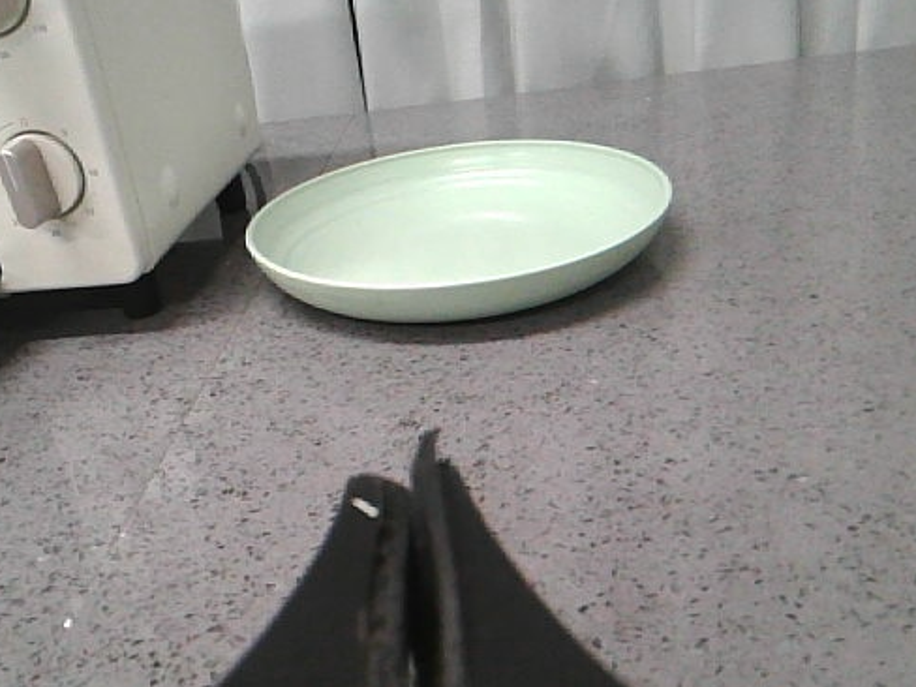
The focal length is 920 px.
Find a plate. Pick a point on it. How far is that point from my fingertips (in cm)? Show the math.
Where the fingertips would meet: pixel (412, 543), depth ≈ 11.7 cm
Plate: pixel (509, 226), depth ≈ 46.1 cm
Ahead = object depth - fingertip depth = 46.1 - 11.7 = 34.4 cm
Right of the fingertips ≈ 5.8 cm
Down from the fingertips ≈ -6.4 cm
Distance = √(ahead² + right² + down²) = √(34.4² + 5.8² + (-6.4)²) = 35.5 cm
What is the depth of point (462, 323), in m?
0.378
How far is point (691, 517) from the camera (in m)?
0.251
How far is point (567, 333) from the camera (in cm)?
35.7
